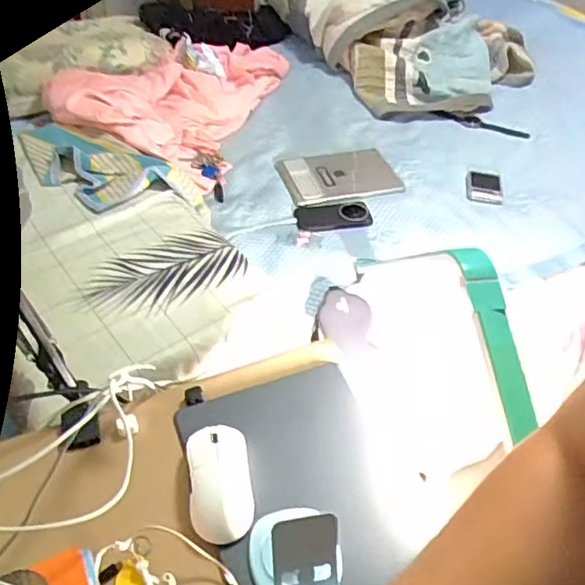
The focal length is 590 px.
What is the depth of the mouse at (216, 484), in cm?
60.1
